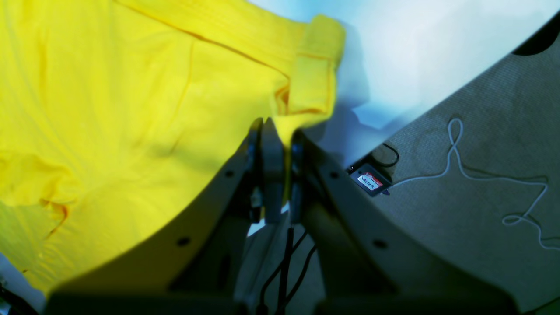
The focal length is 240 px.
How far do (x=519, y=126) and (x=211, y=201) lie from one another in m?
0.876

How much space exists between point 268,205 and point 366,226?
1.83 inches

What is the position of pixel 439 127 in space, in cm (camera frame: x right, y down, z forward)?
(46.2, -8.8, 69.4)

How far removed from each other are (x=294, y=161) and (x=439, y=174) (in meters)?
0.844

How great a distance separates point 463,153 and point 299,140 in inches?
32.26

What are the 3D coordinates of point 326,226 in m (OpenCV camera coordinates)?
(0.014, 0.022, 0.075)

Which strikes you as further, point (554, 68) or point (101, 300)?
point (554, 68)

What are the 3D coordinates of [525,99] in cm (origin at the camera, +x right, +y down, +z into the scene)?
(62.5, -14.8, 60.3)

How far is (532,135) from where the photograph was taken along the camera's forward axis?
0.639 meters

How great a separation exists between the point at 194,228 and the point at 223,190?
16 millimetres

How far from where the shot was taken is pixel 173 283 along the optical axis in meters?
0.047

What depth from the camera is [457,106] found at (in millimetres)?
653

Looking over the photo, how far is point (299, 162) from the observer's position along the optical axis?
9.2cm

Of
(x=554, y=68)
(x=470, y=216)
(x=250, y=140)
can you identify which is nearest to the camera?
(x=250, y=140)

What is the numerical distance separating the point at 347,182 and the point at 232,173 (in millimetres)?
39

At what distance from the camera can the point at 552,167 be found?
2.183 feet

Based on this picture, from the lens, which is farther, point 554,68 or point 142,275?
point 554,68

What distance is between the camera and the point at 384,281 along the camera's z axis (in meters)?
0.049

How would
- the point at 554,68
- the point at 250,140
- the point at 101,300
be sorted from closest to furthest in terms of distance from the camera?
the point at 101,300 → the point at 250,140 → the point at 554,68

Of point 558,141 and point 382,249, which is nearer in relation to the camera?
point 382,249

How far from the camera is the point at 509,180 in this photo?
2.351 ft

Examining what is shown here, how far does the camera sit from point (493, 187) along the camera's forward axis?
2.430 ft

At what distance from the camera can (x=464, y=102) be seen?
2.110ft
